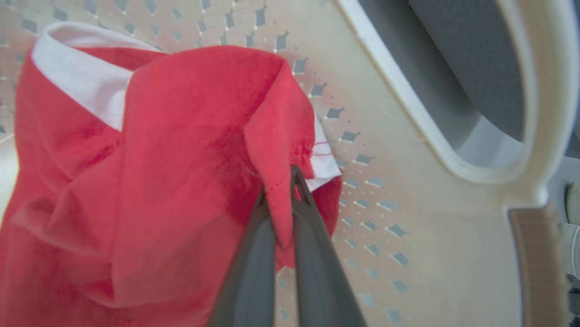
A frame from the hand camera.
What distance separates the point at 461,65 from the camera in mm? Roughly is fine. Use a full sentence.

From the lens, the point at 461,65 is about 227 millimeters away.

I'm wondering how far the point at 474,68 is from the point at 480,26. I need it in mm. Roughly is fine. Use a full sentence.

The distance from the point at 480,26 to the point at 474,68 is 46 millimeters.

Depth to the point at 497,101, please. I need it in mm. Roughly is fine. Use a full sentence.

The point at 497,101 is at a depth of 222 millimeters.

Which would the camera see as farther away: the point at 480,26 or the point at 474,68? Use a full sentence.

Between the point at 480,26 and the point at 474,68, the greater distance from the camera belongs to the point at 474,68.

